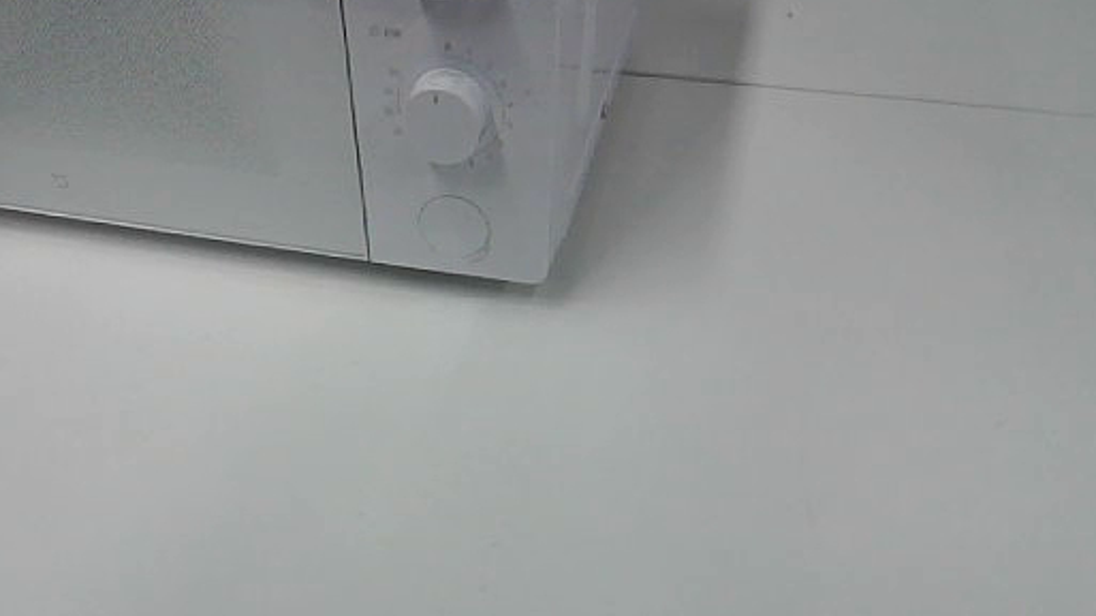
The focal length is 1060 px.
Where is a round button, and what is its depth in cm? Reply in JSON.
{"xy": [453, 225], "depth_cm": 51.8}
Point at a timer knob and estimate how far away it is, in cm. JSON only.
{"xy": [449, 108], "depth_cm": 45.3}
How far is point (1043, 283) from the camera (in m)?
0.543
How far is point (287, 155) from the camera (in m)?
0.515
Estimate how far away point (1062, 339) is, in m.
0.515
